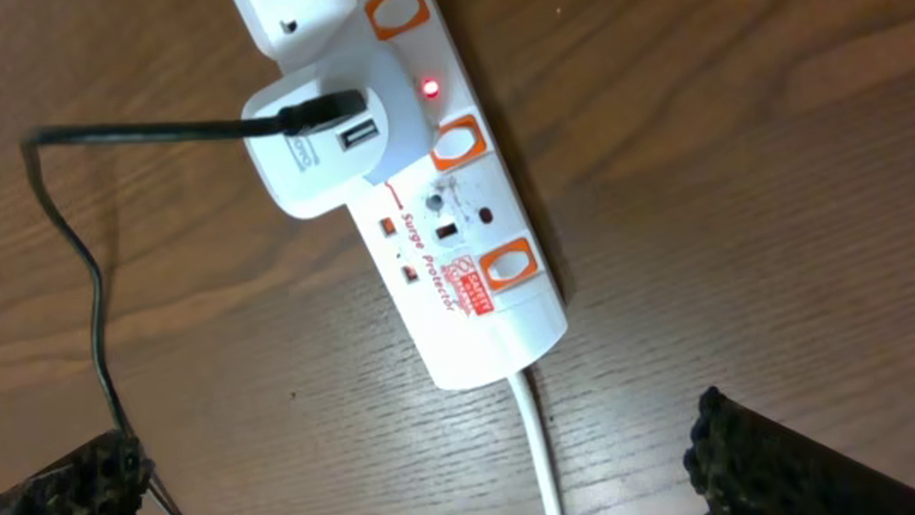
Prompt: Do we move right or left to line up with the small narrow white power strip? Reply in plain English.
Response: To grasp the small narrow white power strip, the jaws have to slide left.

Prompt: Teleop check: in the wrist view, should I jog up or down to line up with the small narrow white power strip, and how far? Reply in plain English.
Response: From the hand camera's perspective, the small narrow white power strip is offset from the gripper centerline by 6.8 centimeters up.

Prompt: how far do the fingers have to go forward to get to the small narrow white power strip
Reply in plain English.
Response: The along-axis distance from the fingertips to the small narrow white power strip works out to 15.6 centimeters.

